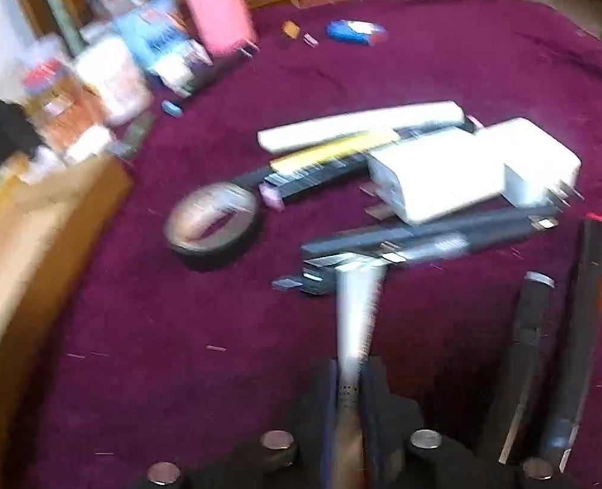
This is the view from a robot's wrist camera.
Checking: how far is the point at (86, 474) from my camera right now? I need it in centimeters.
Looks like 14.0 centimeters.

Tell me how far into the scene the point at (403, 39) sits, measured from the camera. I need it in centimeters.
It's roughly 38.4 centimeters from the lens.

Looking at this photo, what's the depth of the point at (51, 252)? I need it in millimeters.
Estimated at 216 millimeters.

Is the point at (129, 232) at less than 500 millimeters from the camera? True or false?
True.

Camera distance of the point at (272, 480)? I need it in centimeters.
Depth: 6.6 centimeters.

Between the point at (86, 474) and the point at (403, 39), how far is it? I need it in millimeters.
It comes to 499 millimeters.

